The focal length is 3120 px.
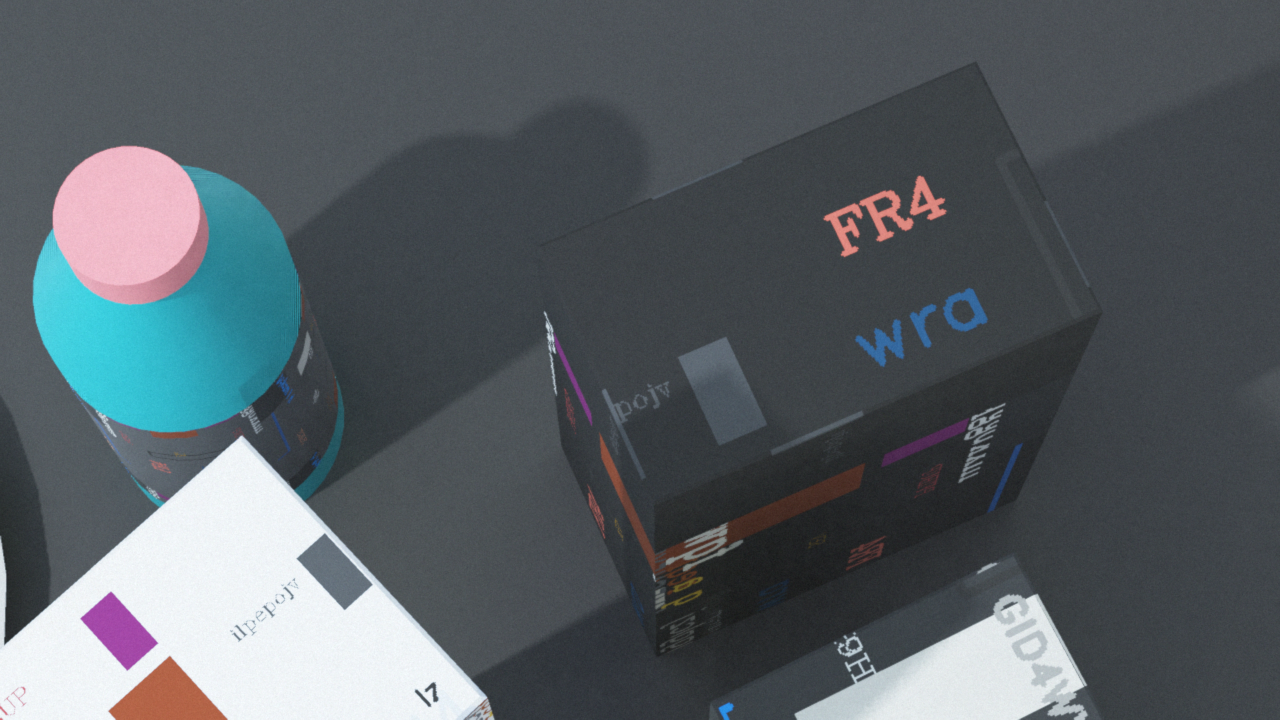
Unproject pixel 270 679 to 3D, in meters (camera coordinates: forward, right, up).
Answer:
(0.490, -0.058, -0.050)

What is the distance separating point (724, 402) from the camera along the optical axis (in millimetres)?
622

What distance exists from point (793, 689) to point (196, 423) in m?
0.157

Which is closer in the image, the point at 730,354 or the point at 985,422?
the point at 730,354

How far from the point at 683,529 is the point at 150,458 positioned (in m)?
0.141

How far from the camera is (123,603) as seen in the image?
49.4 centimetres

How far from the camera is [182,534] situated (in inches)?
19.55

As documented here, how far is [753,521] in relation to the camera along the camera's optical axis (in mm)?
671

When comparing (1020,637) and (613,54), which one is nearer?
(1020,637)

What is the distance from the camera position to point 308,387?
72.6 centimetres

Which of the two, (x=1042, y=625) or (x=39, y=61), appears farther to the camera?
(x=39, y=61)

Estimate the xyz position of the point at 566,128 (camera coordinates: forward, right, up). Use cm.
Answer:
(81.2, -1.9, 6.0)

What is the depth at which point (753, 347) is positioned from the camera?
24.62 inches

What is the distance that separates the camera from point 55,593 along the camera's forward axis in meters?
0.779

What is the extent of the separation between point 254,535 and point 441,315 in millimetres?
304

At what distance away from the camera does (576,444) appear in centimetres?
73.9

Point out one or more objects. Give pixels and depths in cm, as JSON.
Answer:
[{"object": "box", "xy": [813, 355], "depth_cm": 62.5}]

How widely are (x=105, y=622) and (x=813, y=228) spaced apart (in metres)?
0.196
